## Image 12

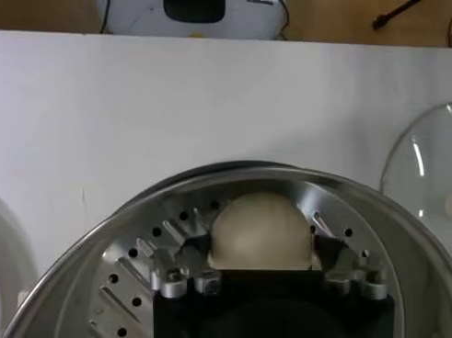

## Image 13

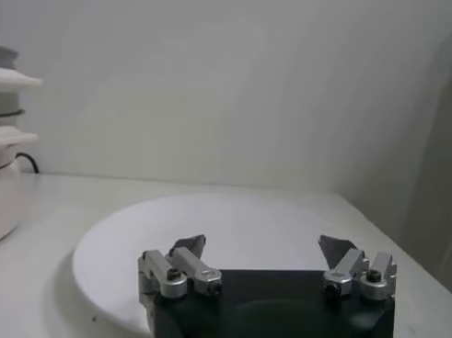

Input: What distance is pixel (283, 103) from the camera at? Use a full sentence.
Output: The camera depth at pixel (283, 103) is 0.634m.
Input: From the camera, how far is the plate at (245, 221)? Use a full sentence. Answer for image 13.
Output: From the look of it, the plate at (245, 221) is 0.459m from the camera.
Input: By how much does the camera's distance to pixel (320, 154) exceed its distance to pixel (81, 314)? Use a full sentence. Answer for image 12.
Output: Depth-wise, pixel (320, 154) exceeds pixel (81, 314) by 0.171m.
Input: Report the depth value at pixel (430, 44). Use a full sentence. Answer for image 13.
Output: The distance between the lens and pixel (430, 44) is 0.601m.
